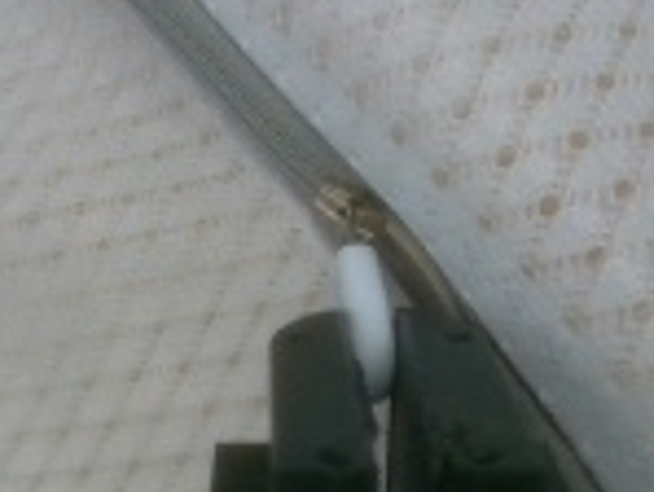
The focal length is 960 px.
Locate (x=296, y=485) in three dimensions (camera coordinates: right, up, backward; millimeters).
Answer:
(-3, -19, -76)

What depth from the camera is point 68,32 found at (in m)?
0.175

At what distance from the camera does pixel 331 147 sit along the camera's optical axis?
0.152 meters

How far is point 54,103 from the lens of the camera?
0.171 m

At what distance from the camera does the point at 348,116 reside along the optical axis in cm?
14.9

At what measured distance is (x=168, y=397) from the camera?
0.143 m

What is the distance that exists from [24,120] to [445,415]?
0.377ft

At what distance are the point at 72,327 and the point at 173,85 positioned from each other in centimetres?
4.6

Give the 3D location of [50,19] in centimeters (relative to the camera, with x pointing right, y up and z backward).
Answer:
(-5.1, 4.1, -17.7)

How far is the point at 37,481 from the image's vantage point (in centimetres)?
14.9

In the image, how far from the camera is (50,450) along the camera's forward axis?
0.150 m

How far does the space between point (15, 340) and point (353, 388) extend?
0.288 ft

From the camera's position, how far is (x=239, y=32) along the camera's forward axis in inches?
6.45

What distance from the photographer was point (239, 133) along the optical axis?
6.41 inches

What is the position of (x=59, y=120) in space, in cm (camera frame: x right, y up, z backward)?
(-4.8, 2.2, -16.9)
